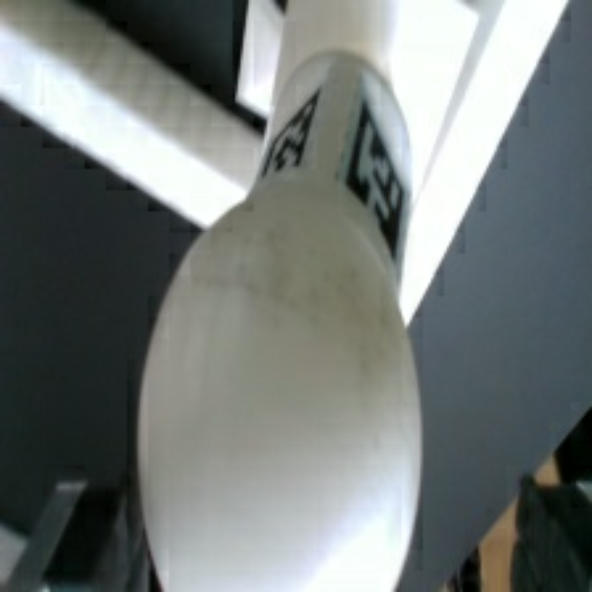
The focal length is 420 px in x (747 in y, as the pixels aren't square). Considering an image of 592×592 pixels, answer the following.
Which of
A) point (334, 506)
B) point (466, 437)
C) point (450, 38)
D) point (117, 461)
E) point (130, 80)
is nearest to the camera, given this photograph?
point (334, 506)

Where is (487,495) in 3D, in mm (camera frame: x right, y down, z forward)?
(143, 88, 321)

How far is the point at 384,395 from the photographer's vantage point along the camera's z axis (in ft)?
0.244

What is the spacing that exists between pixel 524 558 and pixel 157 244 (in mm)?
218

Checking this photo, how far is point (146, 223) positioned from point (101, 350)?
0.251 ft

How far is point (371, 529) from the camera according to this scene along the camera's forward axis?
0.234 feet

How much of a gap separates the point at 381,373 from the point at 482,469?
0.271m

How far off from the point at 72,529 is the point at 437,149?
0.162 m

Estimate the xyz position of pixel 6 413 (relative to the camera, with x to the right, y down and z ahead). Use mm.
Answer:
(-225, 53, 320)

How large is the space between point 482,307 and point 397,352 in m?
0.196

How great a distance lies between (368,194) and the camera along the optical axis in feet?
0.312

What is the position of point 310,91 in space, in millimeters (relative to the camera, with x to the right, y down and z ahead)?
(3, -32, 117)

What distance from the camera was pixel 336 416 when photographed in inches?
2.74

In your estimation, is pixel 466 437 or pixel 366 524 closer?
pixel 366 524

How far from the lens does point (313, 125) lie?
106 millimetres

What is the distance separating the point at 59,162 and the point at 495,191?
0.239 m

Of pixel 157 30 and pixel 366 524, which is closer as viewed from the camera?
pixel 366 524

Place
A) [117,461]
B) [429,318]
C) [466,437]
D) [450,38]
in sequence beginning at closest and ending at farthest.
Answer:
[450,38] < [429,318] < [466,437] < [117,461]

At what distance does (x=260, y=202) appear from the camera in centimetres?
8.4

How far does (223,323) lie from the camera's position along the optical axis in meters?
0.072

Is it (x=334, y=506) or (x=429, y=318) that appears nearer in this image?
(x=334, y=506)

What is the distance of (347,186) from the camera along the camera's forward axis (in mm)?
86

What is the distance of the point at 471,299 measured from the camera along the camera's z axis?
25.2 centimetres
